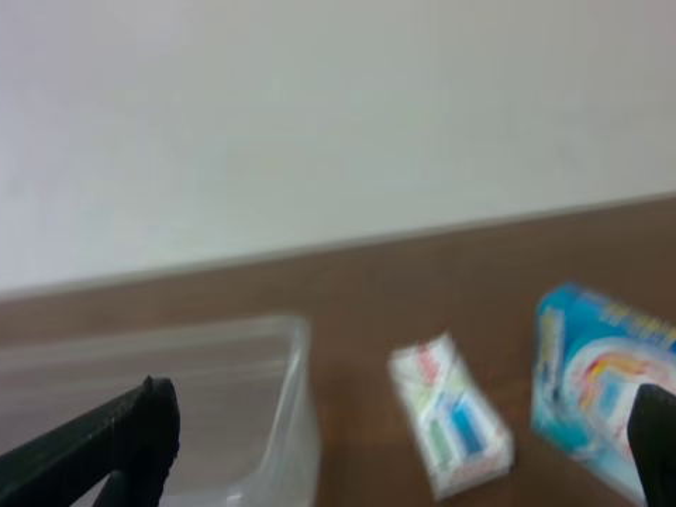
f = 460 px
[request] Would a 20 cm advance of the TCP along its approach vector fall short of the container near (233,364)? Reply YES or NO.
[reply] YES
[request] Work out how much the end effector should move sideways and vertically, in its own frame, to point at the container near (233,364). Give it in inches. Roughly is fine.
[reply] 6 in to the left, 8 in down
